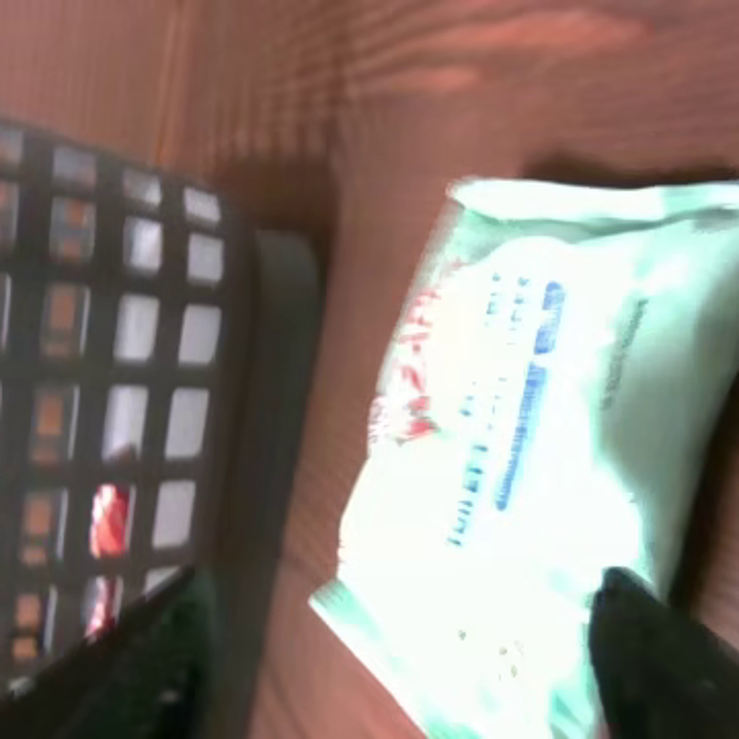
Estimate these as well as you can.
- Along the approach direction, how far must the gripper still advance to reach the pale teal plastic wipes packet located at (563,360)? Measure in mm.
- 46 mm
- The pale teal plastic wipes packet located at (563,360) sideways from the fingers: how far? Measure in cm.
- 3.3 cm to the right
